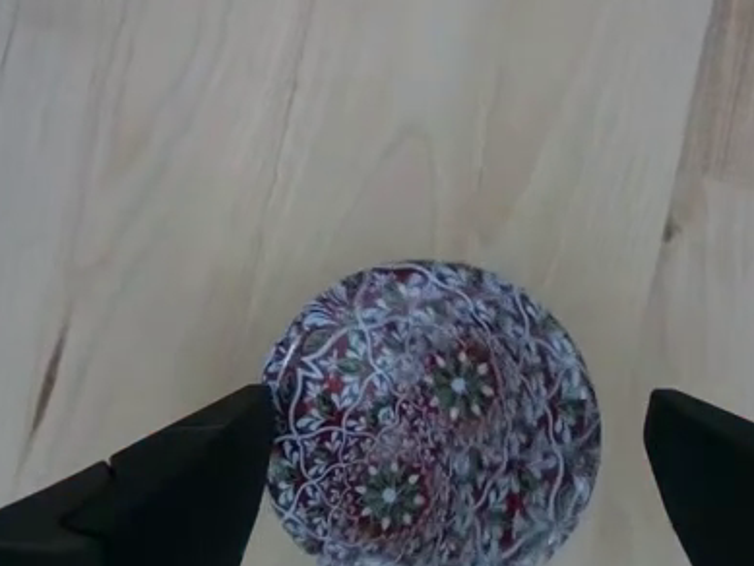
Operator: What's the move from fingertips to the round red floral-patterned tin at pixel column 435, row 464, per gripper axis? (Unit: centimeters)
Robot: Left: 0.4 centimeters; down: 0.3 centimeters; back: 1.0 centimeters.
